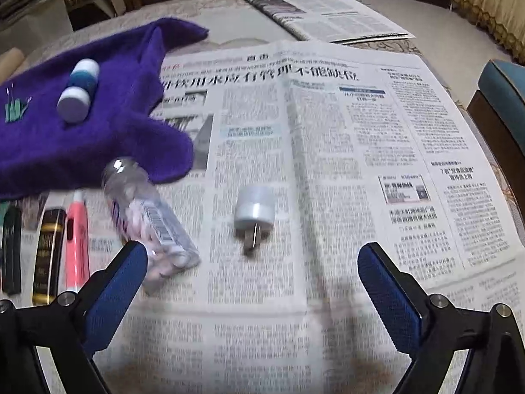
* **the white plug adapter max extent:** 4.1 centimeters
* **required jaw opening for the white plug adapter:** 2.2 centimeters
